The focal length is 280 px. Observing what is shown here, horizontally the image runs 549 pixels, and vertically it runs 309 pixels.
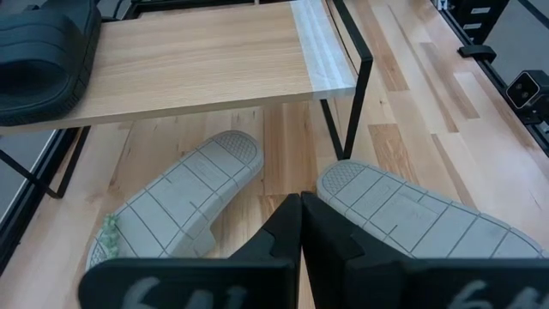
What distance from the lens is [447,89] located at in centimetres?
47.3

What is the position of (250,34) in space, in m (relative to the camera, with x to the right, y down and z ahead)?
(-0.032, -0.154, 0.348)

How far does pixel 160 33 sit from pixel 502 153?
498mm

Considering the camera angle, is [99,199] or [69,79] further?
[99,199]

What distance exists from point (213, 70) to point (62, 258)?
29.4 cm

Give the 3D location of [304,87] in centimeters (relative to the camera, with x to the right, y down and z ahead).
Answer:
(2.8, -7.1, 28.0)

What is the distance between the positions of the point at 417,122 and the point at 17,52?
0.497 metres

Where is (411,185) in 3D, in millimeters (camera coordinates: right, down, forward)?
(152, 32, 312)

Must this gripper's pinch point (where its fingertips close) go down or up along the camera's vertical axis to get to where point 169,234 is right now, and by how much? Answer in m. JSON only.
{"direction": "down", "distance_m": 0.060}

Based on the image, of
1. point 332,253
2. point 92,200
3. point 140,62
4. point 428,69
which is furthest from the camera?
point 428,69

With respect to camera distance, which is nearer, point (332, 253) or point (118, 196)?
point (332, 253)

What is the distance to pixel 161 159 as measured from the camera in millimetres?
423

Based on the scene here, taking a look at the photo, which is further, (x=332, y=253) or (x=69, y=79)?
(x=69, y=79)

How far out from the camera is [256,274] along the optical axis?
34mm

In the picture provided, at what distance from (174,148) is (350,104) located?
0.965 ft

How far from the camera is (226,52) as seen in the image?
32.8cm

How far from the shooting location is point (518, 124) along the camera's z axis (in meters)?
0.415

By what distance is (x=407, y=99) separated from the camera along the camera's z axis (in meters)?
0.464

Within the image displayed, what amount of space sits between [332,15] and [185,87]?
0.212 metres

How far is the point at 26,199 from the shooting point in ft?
1.243

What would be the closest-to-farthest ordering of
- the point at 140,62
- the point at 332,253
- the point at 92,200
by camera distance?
the point at 332,253 → the point at 140,62 → the point at 92,200

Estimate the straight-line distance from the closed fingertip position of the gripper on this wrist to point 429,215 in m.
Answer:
0.226

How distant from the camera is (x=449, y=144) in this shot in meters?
0.401

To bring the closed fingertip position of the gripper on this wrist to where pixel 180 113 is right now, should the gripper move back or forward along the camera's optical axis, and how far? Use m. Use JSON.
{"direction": "forward", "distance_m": 0.172}

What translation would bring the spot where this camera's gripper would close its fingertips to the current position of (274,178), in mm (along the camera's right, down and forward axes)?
(-14, 11, 275)

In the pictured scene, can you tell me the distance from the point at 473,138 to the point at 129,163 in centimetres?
51.5

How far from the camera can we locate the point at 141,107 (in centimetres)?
27.9
